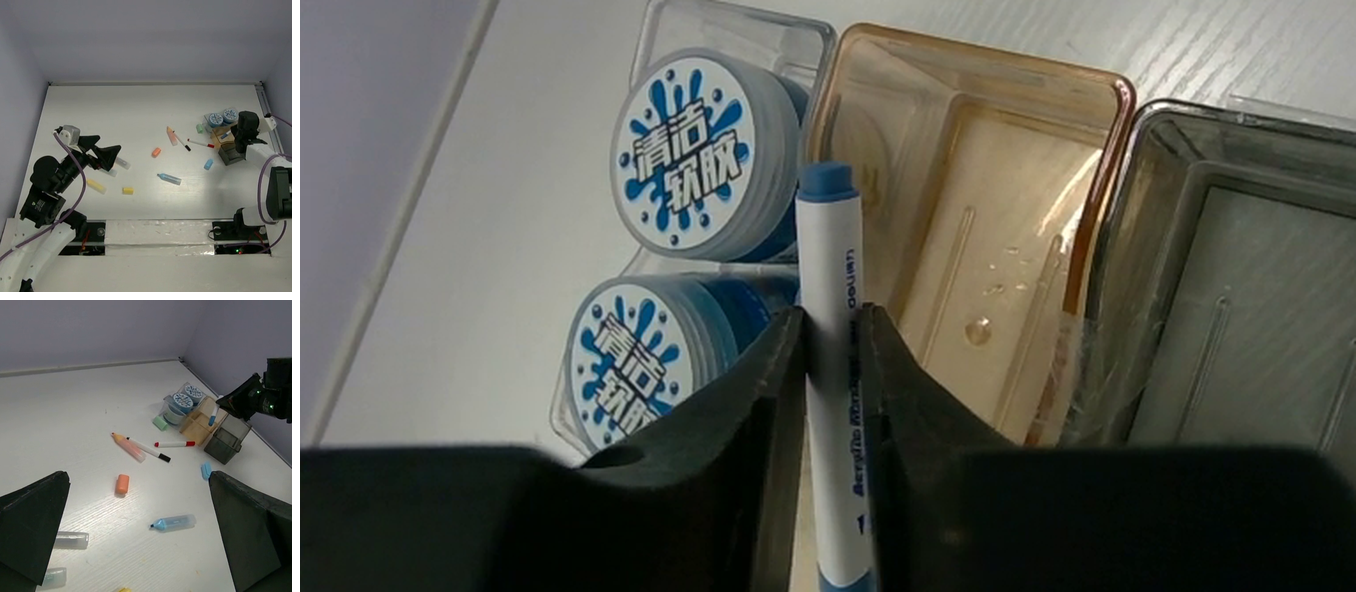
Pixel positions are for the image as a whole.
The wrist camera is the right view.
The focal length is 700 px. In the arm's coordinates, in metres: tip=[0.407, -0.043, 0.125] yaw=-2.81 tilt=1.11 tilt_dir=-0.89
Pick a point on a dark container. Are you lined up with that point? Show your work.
Dark container: pixel (1280, 268)
Going straight down, the gripper lands at: (834, 327)
Error right in the picture ≈ 0.077 m
Error up in the picture ≈ 0.015 m
Picture right, in the arm's axes = (cos(yaw), sin(yaw)) = (cos(-2.81), sin(-2.81)) = (-0.946, -0.326)
Picture up, in the arm's axes = (-sin(yaw), cos(yaw)) = (0.326, -0.946)
Move = error right × picture right + error up × picture up = 0.077 × (-0.946, -0.326) + 0.015 × (0.326, -0.946) = (-0.068, -0.039) m
New position = tip + move = (0.407, -0.043) + (-0.068, -0.039) = (0.339, -0.082) m
Distance to move = √((-0.068)² + (-0.039)²) = 0.078 m
Lined up (within 0.02 m)? 0.078 ≥ 0.02, so no
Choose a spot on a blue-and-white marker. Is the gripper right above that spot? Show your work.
Blue-and-white marker: pixel (835, 250)
Going straight down, the gripper lands at: (834, 327)
Error right in the picture ≈ 0.006 m
Error up in the picture ≈ 0.016 m
Picture right, in the arm's axes = (cos(yaw), sin(yaw)) = (cos(-2.81), sin(-2.81)) = (-0.946, -0.326)
Picture up, in the arm's axes = (-sin(yaw), cos(yaw)) = (0.326, -0.946)
Move = error right × picture right + error up × picture up = 0.006 × (-0.946, -0.326) + 0.016 × (0.326, -0.946) = (0.000, -0.017) m
New position = tip + move = (0.407, -0.043) + (0.000, -0.017) = (0.407, -0.060) m
Distance to move = √(0.000² + (-0.017)²) = 0.017 m
Lined up (within 0.02 m)? 0.017 < 0.02, so yes
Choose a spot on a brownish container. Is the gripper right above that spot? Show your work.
Brownish container: pixel (998, 215)
Going straight down, the gripper lands at: (834, 327)
Error right in the picture ≈ -0.002 m
Error up in the picture ≈ 0.035 m
Picture right, in the arm's axes = (cos(yaw), sin(yaw)) = (cos(-2.81), sin(-2.81)) = (-0.946, -0.326)
Picture up, in the arm's axes = (-sin(yaw), cos(yaw)) = (0.326, -0.946)
Move = error right × picture right + error up × picture up = -0.002 × (-0.946, -0.326) + 0.035 × (0.326, -0.946) = (0.013, -0.032) m
New position = tip + move = (0.407, -0.043) + (0.013, -0.032) = (0.420, -0.075) m
Distance to move = √(0.013² + (-0.032)²) = 0.035 m
Lined up (within 0.02 m)? 0.035 ≥ 0.02, so no
